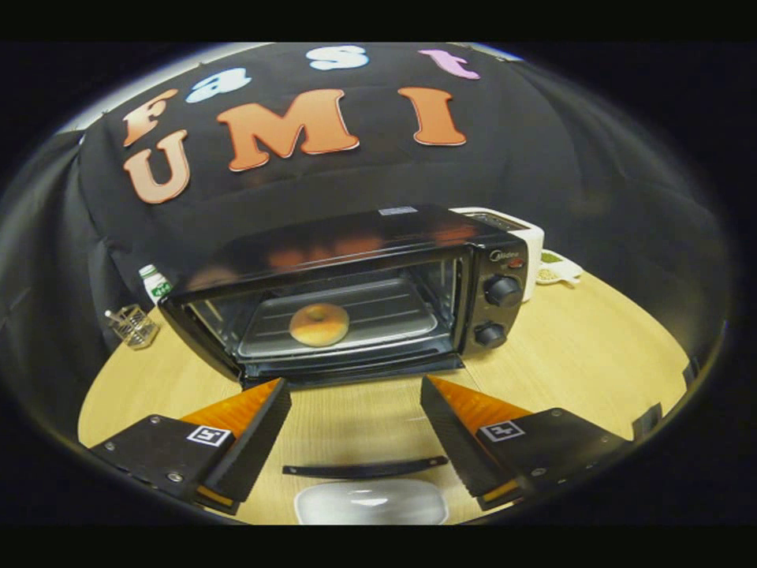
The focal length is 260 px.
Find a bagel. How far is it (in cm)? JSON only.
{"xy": [318, 323], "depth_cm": 28.6}
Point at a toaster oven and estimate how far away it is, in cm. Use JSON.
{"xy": [347, 292], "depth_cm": 39.7}
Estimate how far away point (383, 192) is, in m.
0.755
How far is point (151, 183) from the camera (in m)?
0.675
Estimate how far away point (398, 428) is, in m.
0.224
